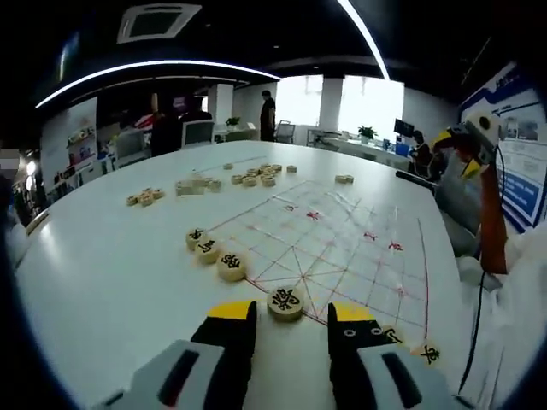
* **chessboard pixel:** (342, 243)
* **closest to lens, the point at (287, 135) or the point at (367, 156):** point at (367, 156)
